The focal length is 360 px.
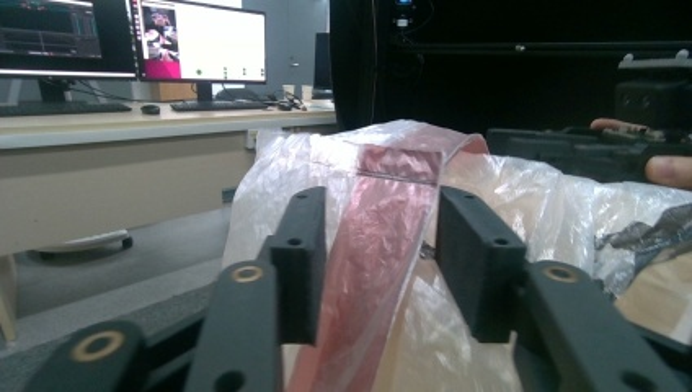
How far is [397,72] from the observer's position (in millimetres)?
1514

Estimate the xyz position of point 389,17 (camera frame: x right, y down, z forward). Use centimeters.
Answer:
(17.0, -72.2, 142.6)

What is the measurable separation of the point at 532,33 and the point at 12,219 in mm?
1758

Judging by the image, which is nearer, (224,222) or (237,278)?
(237,278)

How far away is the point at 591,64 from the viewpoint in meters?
1.003

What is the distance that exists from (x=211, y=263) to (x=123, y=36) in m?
1.062

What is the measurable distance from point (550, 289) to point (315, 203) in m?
0.063

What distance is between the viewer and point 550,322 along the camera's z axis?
0.060m

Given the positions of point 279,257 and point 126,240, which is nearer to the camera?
point 279,257

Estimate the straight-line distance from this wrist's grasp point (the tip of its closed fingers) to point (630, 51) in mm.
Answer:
1164

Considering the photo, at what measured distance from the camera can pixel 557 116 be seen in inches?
43.59

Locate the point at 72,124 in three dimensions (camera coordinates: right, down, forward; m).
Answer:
(-0.913, -0.237, 1.169)

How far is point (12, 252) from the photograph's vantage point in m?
1.153

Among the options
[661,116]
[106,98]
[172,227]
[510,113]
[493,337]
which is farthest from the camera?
[172,227]

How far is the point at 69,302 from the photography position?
4.593 feet

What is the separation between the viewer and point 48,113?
50.26 inches

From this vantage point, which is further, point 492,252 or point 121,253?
point 121,253

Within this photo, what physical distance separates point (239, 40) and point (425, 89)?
0.940 metres

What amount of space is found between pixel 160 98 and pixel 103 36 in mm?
371

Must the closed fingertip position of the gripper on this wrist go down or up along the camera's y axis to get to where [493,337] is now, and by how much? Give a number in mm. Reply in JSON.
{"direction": "down", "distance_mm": 26}

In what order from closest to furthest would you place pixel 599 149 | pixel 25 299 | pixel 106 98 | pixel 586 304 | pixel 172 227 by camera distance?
1. pixel 586 304
2. pixel 599 149
3. pixel 25 299
4. pixel 106 98
5. pixel 172 227

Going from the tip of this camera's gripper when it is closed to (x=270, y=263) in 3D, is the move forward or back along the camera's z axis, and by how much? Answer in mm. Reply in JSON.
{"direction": "back", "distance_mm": 38}

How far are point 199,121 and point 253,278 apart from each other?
4.878 feet

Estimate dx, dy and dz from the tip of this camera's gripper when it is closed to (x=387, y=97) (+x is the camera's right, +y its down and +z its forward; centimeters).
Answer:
(16.8, -44.1, 144.2)

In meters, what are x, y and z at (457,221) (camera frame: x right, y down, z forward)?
(0.029, 0.007, 0.094)

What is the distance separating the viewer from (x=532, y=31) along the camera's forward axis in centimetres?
110.9

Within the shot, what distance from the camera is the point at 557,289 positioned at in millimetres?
66
